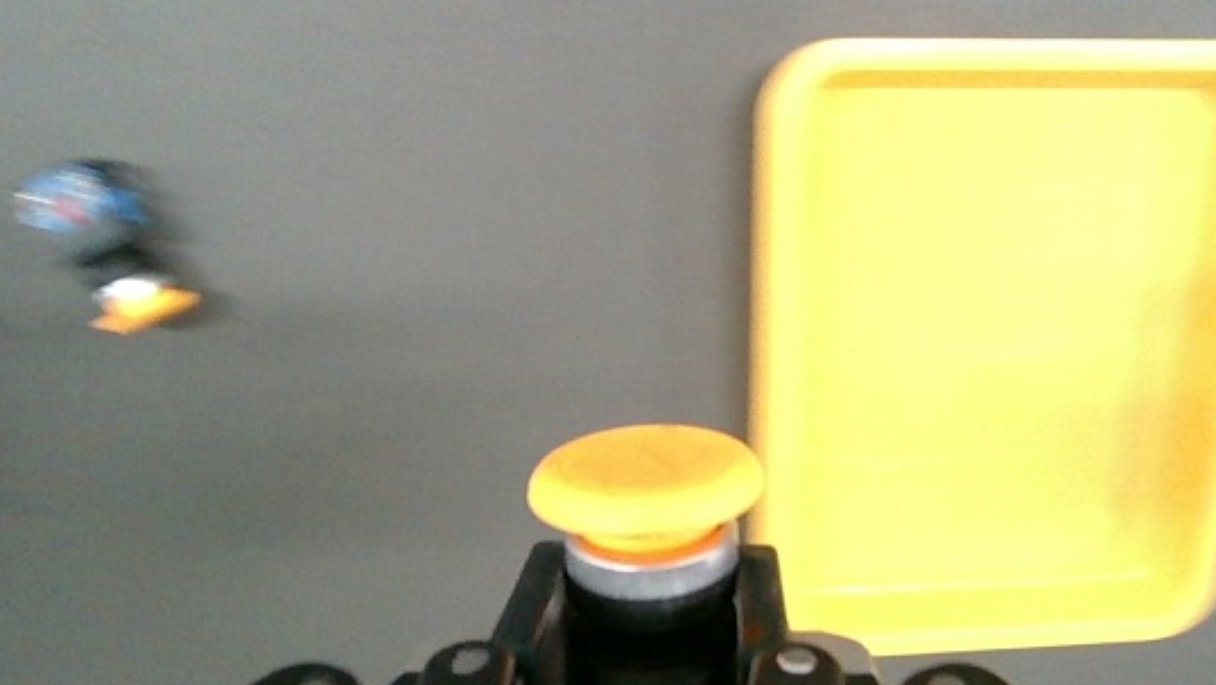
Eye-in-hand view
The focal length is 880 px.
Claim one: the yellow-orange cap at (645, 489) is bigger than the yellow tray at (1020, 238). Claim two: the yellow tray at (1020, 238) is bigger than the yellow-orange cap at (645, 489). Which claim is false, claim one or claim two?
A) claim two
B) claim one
B
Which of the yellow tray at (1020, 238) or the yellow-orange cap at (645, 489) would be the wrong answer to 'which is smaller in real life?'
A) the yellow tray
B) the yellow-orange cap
A
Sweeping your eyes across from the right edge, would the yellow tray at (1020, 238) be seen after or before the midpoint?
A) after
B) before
B
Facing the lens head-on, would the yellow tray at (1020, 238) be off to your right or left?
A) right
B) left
B
